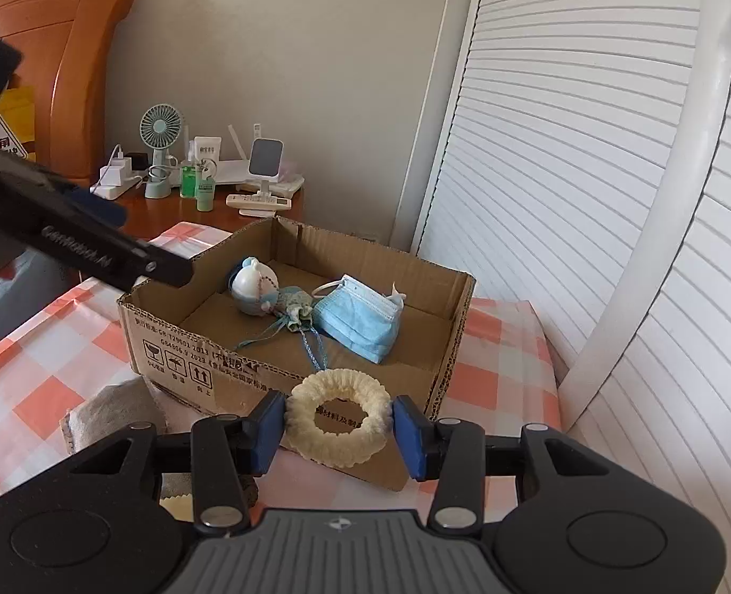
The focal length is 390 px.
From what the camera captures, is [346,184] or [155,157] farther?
[346,184]

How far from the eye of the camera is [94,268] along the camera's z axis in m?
0.15

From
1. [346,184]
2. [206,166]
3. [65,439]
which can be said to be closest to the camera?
[65,439]

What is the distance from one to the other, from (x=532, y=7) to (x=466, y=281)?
1.830 feet

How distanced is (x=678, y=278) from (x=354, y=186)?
2.954ft

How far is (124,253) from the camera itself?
16.6 centimetres

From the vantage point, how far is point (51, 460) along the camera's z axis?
0.701 ft

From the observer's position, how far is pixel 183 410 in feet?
0.96

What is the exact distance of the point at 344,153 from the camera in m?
1.01

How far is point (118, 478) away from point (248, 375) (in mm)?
197

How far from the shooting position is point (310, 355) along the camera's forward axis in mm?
351

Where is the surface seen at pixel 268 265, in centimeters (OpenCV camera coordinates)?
(-12.2, -4.1, 49.0)

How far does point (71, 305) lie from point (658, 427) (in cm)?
60.6

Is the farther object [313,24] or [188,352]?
[313,24]

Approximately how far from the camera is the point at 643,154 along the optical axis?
1.132 ft

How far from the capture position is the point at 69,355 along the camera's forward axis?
304 mm

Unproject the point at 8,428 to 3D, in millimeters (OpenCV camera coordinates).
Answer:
(-298, 108, 217)

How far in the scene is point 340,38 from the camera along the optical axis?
843 millimetres

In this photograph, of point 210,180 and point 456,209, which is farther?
point 456,209

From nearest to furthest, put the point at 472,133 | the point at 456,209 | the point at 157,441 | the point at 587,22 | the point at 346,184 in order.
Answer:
the point at 157,441
the point at 587,22
the point at 472,133
the point at 456,209
the point at 346,184

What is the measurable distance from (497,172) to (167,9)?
2.918ft

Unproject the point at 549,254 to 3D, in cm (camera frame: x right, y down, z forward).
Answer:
(26.6, -6.2, 52.9)

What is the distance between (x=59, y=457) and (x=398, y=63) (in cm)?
103.9
